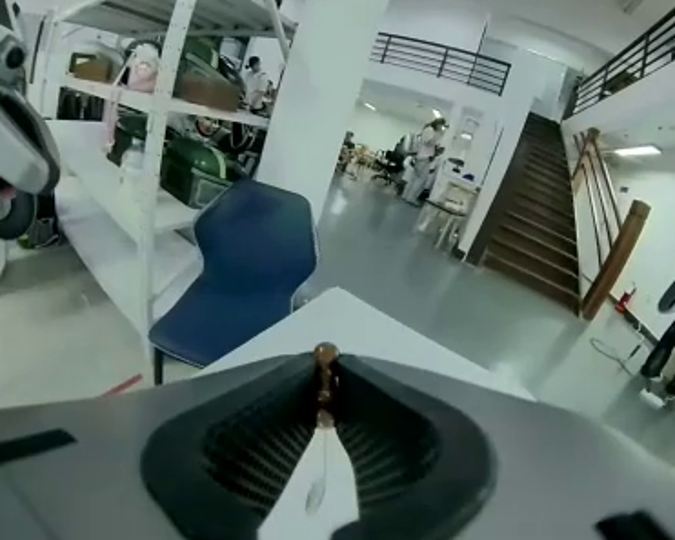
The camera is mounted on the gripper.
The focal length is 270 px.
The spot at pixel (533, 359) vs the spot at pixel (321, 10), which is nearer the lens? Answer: the spot at pixel (321, 10)
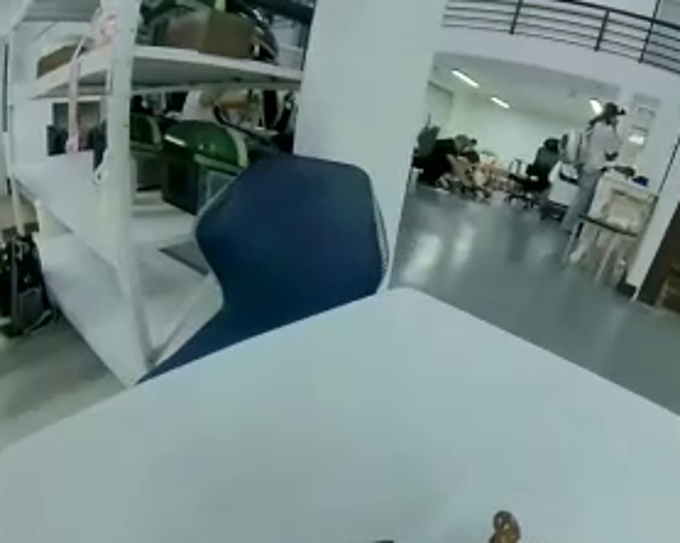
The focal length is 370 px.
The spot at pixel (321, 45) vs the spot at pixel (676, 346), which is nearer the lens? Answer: the spot at pixel (321, 45)
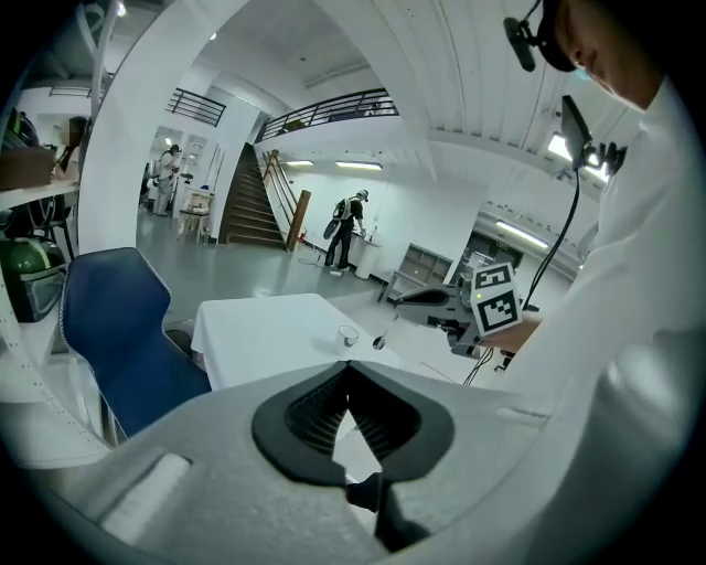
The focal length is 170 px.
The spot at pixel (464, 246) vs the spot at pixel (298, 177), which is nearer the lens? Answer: the spot at pixel (464, 246)
